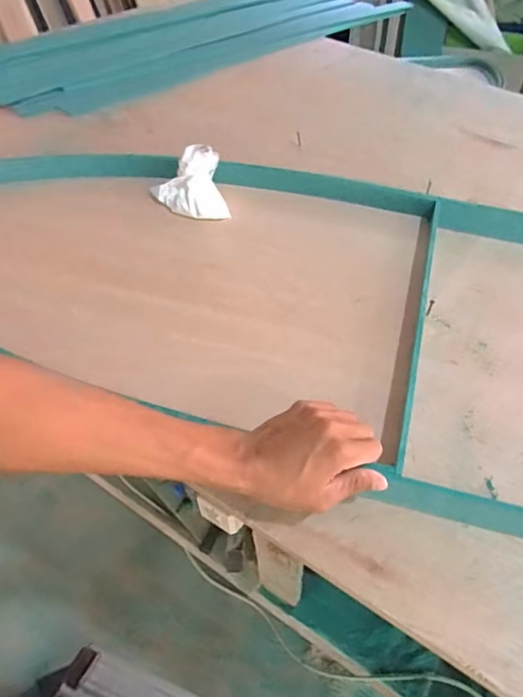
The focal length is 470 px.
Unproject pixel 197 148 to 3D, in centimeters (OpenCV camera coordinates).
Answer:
(-8.2, -28.5, 69.7)

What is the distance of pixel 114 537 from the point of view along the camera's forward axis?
1.244 metres

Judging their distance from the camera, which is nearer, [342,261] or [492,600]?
[492,600]

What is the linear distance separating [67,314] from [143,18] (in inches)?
40.59

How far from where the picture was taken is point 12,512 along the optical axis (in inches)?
51.26

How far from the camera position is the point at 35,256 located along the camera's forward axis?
0.703 meters

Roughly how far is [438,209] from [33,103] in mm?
837

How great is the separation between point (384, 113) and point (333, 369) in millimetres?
716

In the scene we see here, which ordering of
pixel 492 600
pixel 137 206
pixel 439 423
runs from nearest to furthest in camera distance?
1. pixel 492 600
2. pixel 439 423
3. pixel 137 206

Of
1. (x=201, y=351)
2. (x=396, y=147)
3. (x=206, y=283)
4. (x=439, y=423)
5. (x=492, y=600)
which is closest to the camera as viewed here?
(x=492, y=600)

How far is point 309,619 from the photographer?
912 mm

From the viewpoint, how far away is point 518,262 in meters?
0.671

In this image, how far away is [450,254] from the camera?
2.222 feet

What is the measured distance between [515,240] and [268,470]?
56.8cm

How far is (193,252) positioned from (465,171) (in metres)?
0.541

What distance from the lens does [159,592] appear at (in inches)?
45.67

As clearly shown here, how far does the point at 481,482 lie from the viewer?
45.8cm

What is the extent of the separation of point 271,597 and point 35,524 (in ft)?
2.207

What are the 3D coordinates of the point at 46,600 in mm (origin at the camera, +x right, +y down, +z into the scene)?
(-481, 584, 1160)

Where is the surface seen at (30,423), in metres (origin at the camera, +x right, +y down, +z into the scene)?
(-0.150, 0.050, 0.341)

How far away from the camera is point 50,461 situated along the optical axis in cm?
35.4

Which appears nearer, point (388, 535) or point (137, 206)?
point (388, 535)

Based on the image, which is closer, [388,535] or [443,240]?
[388,535]
